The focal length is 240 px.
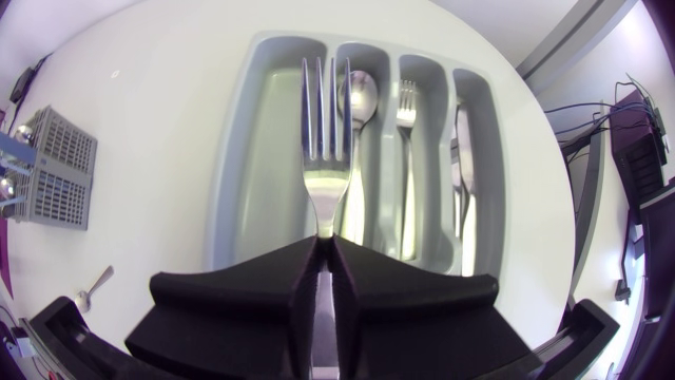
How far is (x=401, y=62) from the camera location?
229mm

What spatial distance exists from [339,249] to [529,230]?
0.320 metres

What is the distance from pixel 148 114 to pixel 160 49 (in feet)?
0.447

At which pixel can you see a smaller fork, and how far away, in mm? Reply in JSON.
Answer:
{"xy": [406, 111], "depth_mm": 242}

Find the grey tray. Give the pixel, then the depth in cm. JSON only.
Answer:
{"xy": [234, 158], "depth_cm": 20.6}

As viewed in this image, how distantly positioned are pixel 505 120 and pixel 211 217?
39.3cm

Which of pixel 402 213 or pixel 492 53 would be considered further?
pixel 492 53

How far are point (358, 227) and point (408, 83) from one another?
0.555 feet

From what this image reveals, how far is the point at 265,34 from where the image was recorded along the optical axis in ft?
0.717

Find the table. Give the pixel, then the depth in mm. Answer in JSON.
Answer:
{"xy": [137, 95], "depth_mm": 260}

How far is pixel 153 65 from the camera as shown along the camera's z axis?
0.274 metres

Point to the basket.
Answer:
(47, 168)

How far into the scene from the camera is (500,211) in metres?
0.194

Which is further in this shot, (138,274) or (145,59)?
(145,59)

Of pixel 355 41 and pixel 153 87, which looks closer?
pixel 355 41

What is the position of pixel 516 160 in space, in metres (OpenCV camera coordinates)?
(0.267, -0.024, 0.263)

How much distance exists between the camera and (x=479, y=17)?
416 millimetres

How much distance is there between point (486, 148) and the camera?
0.733ft

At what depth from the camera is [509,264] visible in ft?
0.738

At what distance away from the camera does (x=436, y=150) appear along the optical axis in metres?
0.233

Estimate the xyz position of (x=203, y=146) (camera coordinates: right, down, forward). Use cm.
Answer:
(-14.1, -3.6, 24.4)

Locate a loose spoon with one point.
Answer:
(95, 284)

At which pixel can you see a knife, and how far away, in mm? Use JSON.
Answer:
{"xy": [463, 181], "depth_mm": 240}
